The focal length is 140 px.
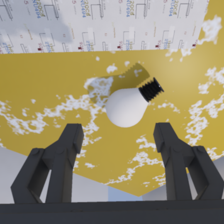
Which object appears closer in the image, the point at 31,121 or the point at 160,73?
the point at 160,73

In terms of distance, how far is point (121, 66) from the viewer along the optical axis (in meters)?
0.198

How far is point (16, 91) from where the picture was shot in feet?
0.724

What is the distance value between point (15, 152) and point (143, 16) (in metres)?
0.524

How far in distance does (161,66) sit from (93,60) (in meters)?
0.096

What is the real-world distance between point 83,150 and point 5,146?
154 millimetres

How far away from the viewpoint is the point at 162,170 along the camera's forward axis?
1.211 feet

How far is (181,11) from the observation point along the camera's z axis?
0.158 metres

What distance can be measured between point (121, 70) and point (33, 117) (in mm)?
173

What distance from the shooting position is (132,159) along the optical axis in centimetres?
33.6

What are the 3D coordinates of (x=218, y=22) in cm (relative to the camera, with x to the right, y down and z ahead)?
(13.4, -11.1, 16.5)

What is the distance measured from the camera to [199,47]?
0.597ft

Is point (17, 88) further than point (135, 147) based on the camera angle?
No

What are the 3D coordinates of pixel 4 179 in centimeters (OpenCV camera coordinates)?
(-29.7, 18.7, 41.0)

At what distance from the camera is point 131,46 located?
0.595ft

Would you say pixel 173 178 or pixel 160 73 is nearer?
pixel 173 178

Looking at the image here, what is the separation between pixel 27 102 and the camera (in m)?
0.232
